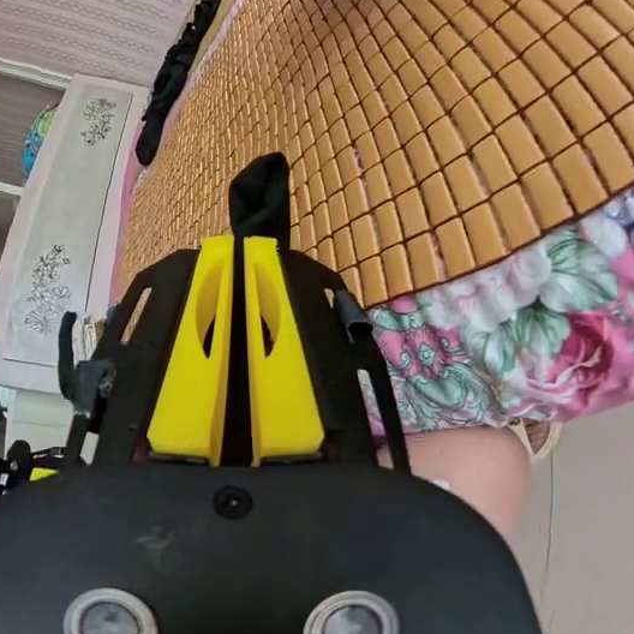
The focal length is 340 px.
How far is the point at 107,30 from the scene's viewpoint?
51.71 inches

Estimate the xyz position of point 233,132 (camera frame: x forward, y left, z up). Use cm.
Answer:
(58.7, 15.7, 36.6)

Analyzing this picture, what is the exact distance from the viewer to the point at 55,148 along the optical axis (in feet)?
4.404

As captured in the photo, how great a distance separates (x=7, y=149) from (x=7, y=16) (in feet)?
3.179

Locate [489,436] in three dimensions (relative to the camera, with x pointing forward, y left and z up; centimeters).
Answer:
(25.7, -14.1, -10.0)

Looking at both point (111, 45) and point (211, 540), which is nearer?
point (211, 540)

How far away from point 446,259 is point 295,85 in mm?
364

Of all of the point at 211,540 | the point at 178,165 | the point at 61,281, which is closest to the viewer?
the point at 211,540

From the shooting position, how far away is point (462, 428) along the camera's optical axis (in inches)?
10.94

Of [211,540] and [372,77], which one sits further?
[372,77]

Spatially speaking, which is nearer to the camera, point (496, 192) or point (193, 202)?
point (496, 192)

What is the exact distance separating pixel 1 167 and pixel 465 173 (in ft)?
8.330

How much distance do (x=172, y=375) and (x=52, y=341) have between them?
1673 millimetres

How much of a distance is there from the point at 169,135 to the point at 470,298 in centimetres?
118.0

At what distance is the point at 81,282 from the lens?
137.6cm

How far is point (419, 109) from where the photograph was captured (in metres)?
0.270

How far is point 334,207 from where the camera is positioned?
1.141 ft

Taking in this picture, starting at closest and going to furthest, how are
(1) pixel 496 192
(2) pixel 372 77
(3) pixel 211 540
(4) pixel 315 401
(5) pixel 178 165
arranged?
(3) pixel 211 540, (4) pixel 315 401, (1) pixel 496 192, (2) pixel 372 77, (5) pixel 178 165

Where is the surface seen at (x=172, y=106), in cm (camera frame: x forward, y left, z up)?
(107.6, 55.9, 83.7)

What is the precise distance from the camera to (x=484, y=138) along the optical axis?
0.750ft

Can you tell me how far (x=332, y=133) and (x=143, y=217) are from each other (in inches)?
40.37

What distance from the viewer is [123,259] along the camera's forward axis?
131.3cm

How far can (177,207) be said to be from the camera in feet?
2.587
